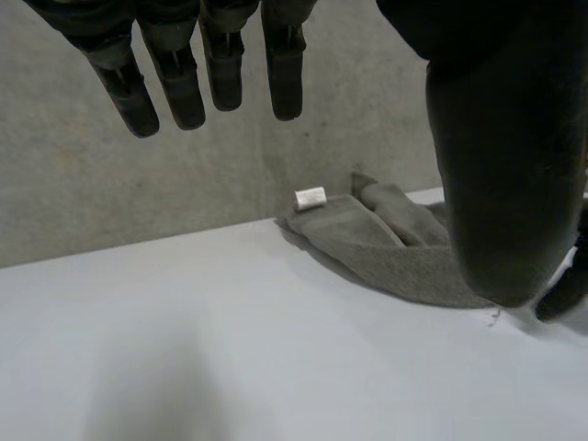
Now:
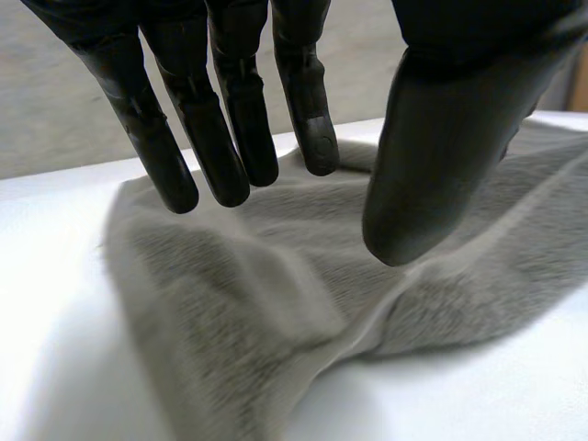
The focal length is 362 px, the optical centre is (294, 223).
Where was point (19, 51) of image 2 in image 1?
[76, 148]
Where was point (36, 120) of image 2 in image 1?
[85, 206]
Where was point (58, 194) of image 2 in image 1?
[95, 294]
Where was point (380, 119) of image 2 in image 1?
[419, 194]
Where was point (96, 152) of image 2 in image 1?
[136, 232]
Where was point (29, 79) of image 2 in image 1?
[82, 170]
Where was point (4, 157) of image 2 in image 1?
[55, 239]
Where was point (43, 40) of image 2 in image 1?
[97, 136]
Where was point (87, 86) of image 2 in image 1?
[132, 174]
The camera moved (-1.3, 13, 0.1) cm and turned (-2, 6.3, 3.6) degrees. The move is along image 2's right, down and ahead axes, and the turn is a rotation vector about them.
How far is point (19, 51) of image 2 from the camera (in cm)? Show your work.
In image 1: (76, 148)
Lens distortion: small
Corrected for the turn = (76, 148) rotated by (2, -6.3, -3.6) degrees = (10, 145)
Parallax in y = 145 - 51 = 94 px
Pixels from centre = 145 - 223 = -78 px
Depth = (focal length * move down - pixels from centre * move ahead) / parallax = (362 * 13 - (-78) * 0.1) / 94 = (4706 - (-7.8)) / 94 = 4713.8 / 94 = 50.1 cm
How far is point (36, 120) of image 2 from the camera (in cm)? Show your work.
In image 1: (85, 206)
Lens distortion: small
Corrected for the turn = (85, 206) rotated by (2, -6.3, -3.6) degrees = (27, 207)
Parallax in y = 207 - 120 = 87 px
Pixels from centre = 207 - 223 = -16 px
Depth = (focal length * move down - pixels from centre * move ahead) / parallax = (362 * 13 - (-16) * 0.1) / 87 = (4706 - (-1.6)) / 87 = 4707.6 / 87 = 54.1 cm
